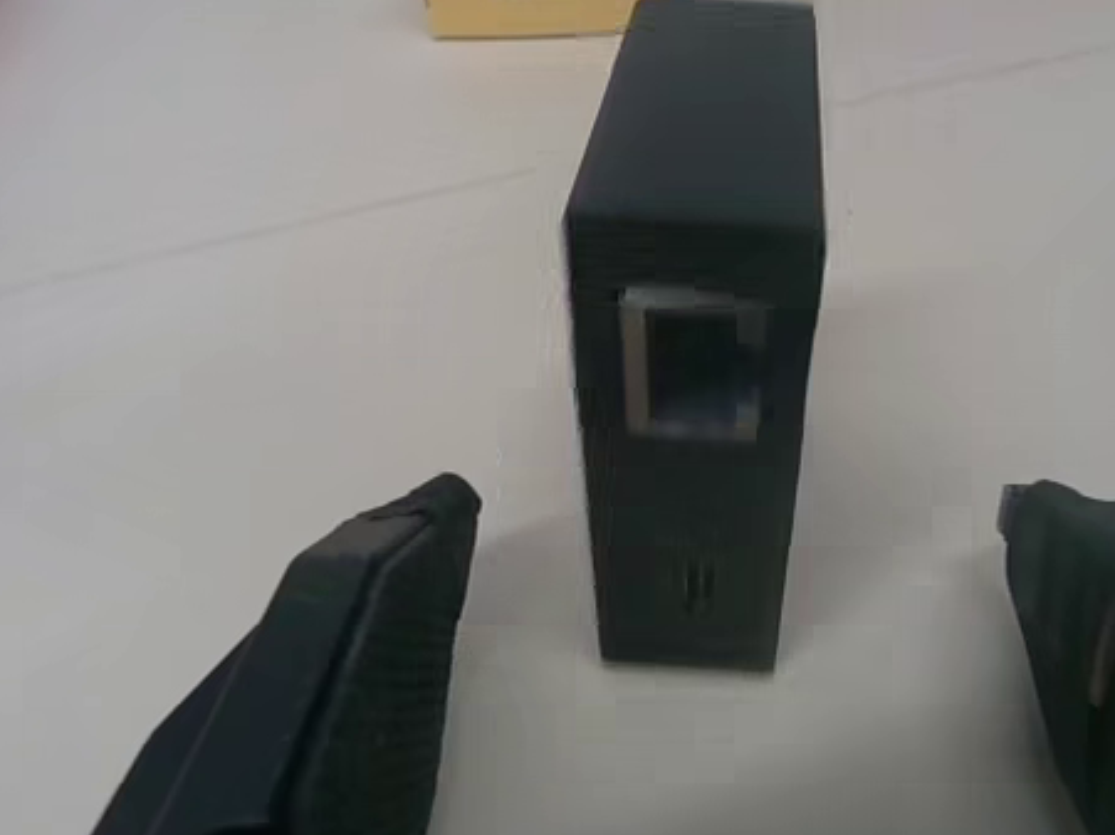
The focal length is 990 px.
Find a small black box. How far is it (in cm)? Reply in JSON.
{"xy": [698, 317], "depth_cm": 7.3}
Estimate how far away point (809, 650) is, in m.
0.11
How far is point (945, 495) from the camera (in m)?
0.12
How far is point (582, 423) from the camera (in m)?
0.08
